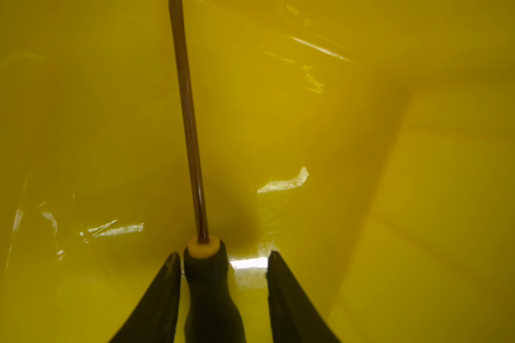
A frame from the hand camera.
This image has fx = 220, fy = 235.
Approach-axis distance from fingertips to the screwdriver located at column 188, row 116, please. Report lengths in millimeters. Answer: 15mm
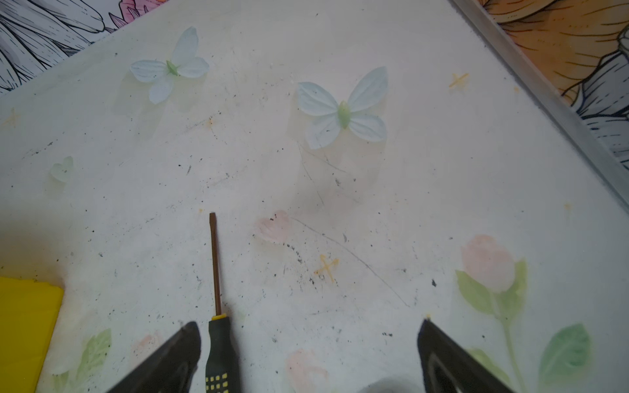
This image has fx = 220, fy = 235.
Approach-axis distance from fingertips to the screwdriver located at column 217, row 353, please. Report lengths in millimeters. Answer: 53mm
